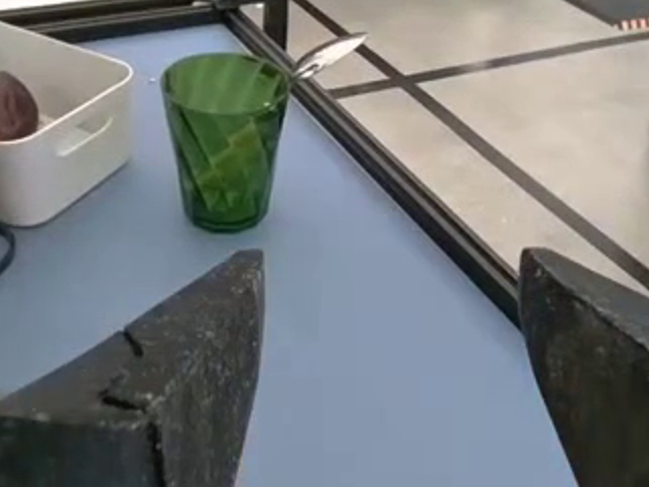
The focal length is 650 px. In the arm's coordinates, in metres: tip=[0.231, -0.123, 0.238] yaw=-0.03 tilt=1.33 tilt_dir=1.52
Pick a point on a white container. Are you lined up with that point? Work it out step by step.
White container: pixel (25, 176)
Spot straight below the gripper: below the picture
Error right in the picture ~ -0.202 m
Error up in the picture ~ 0.273 m
Picture right, in the arm's axes = (cos(yaw), sin(yaw)) = (cos(-0.03), sin(-0.03)) = (1.000, -0.030)
Picture up, in the arm's axes = (-sin(yaw), cos(yaw)) = (0.030, 1.000)
Move = error right * picture right + error up * picture up = -0.202 * (1.000, -0.030) + 0.273 * (0.030, 1.000) = (-0.194, 0.279) m
New position = tip + move = (0.231, -0.123) + (-0.194, 0.279) = (0.037, 0.156) m
Length of the move = sqrt((-0.194)**2 + 0.279**2) = 0.340 m
Lined up (within 0.02 m)? 0.340 >= 0.02, so no
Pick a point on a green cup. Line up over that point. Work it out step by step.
Green cup: pixel (223, 87)
Spot straight below the gripper: below the picture
Error right in the picture ~ -0.077 m
Error up in the picture ~ 0.348 m
Picture right, in the arm's axes = (cos(yaw), sin(yaw)) = (cos(-0.03), sin(-0.03)) = (1.000, -0.030)
Picture up, in the arm's axes = (-sin(yaw), cos(yaw)) = (0.030, 1.000)
Move = error right * picture right + error up * picture up = -0.077 * (1.000, -0.030) + 0.348 * (0.030, 1.000) = (-0.067, 0.350) m
New position = tip + move = (0.231, -0.123) + (-0.067, 0.350) = (0.164, 0.227) m
Length of the move = sqrt((-0.067)**2 + 0.350**2) = 0.356 m
Lined up before moving (within 0.02 m)? 0.356 >= 0.02, so no
